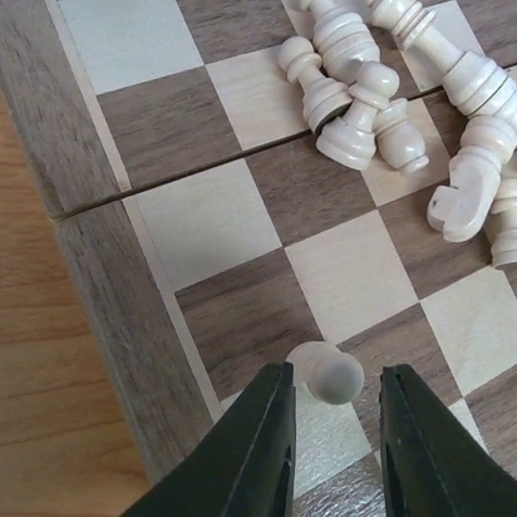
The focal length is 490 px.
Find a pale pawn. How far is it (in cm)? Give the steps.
Location: (331, 369)
Edge pixels: (310, 395), (340, 350)
Size in the image = sqrt((340 - 310)^2 + (395 - 350)^2) = 54 px
Real size ≈ 1.1 cm
Distance from the camera = focal length * real size / size in the image = 490 * 1.1 / 54 = 10.0 cm
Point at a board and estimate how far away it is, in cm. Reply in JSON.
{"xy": [117, 316], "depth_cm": 11.9}
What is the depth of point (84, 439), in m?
0.133
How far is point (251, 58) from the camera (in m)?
0.145
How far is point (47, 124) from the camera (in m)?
0.125
